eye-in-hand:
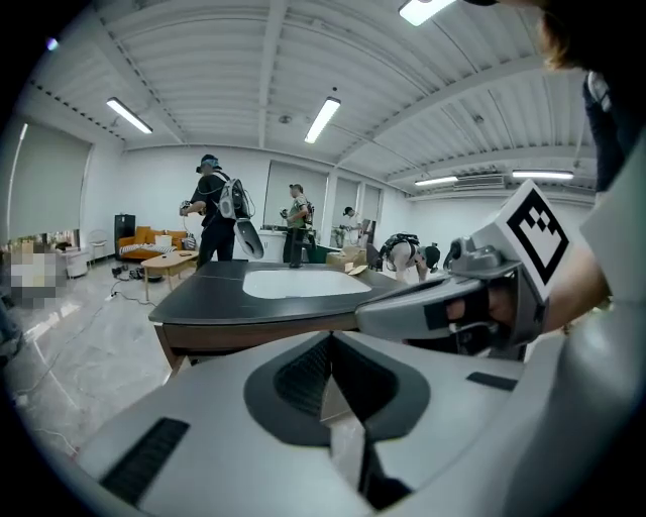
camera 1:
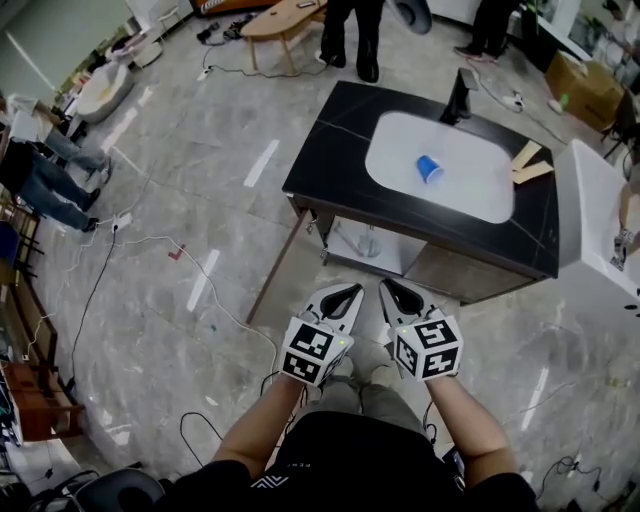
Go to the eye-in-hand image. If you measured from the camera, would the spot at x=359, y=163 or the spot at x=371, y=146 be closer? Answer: spot at x=371, y=146
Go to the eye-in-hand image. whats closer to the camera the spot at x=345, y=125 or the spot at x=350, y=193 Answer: spot at x=345, y=125
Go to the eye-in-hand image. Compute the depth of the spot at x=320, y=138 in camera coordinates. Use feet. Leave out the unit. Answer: 9.0
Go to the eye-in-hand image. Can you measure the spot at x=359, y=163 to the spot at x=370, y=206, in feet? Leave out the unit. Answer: 4.7
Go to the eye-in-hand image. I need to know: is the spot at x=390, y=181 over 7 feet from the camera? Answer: Yes
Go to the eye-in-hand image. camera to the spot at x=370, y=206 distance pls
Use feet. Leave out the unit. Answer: 15.2
